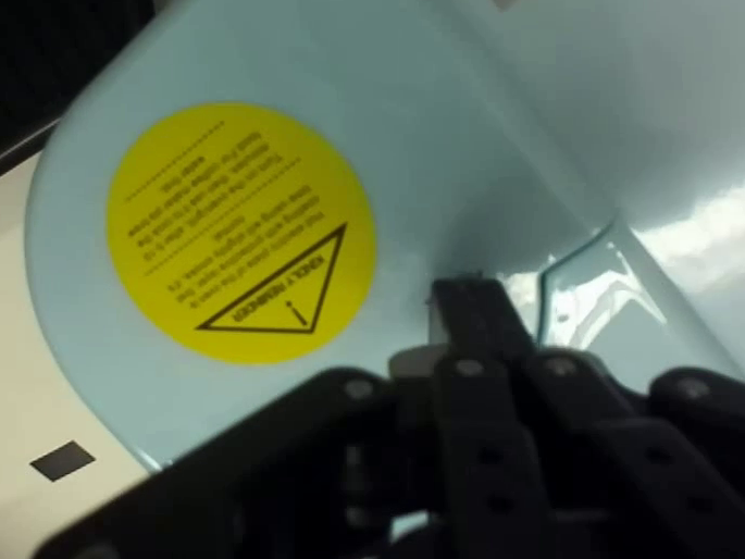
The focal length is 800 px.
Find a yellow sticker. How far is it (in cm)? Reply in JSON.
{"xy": [241, 227], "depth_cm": 18.5}
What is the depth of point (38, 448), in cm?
48.5
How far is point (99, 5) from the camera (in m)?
0.38
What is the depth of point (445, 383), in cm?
12.4
